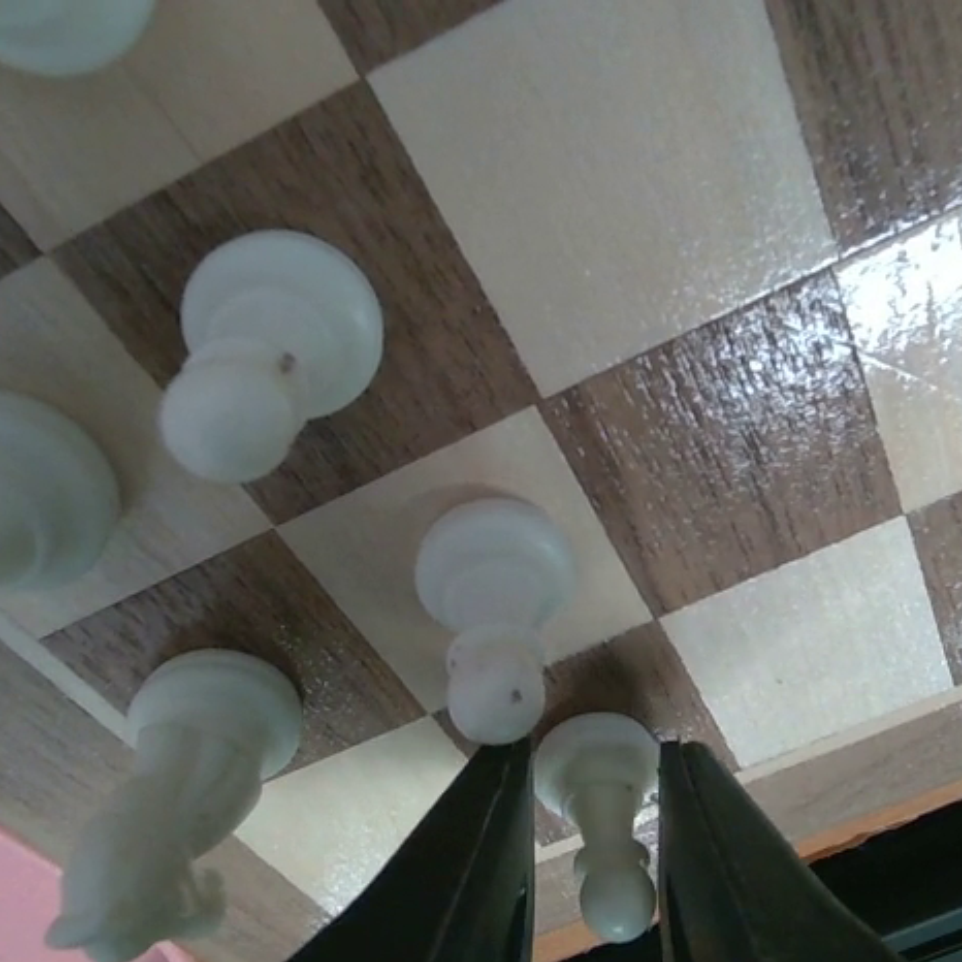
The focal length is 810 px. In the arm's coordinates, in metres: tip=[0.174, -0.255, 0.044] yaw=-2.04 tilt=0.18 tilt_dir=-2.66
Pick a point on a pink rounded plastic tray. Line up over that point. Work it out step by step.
Pink rounded plastic tray: at (3, 888)
Spot straight below the gripper: (599, 790)
Offset right in the picture ≈ -0.096 m
Offset up in the picture ≈ -0.047 m
Picture right, in the arm's axes = (cos(yaw), sin(yaw)) = (cos(-2.04), sin(-2.04)) = (-0.452, -0.892)
Picture up, in the arm's axes = (-sin(yaw), cos(yaw)) = (0.892, -0.452)
Move = offset right × picture right + offset up × picture up = -0.096 × (-0.452, -0.892) + (-0.047) × (0.892, -0.452) = (0.001, 0.107) m
Target = tip + move = (0.174, -0.255) + (0.001, 0.107) = (0.175, -0.148) m
Length of the move = √(0.001² + 0.107²) = 0.107 m
Lined up to begin with (within 0.02 m)? 0.107 ≥ 0.02, so no
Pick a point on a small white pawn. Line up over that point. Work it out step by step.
Small white pawn: at (281, 314)
Spot straight below the gripper: (599, 790)
Offset right in the picture ≈ -0.024 m
Offset up in the picture ≈ 0.059 m
Picture right, in the arm's axes = (cos(yaw), sin(yaw)) = (cos(-2.04), sin(-2.04)) = (-0.452, -0.892)
Picture up, in the arm's axes = (-sin(yaw), cos(yaw)) = (0.892, -0.452)
Move = offset right × picture right + offset up × picture up = -0.024 × (-0.452, -0.892) + 0.059 × (0.892, -0.452) = (0.063, -0.005) m
Target = tip + move = (0.174, -0.255) + (0.063, -0.005) = (0.237, -0.260) m
Length of the move = √(0.063² + (-0.005)²) = 0.063 m
Lined up to begin with (within 0.02 m)? 0.063 ≥ 0.02, so no
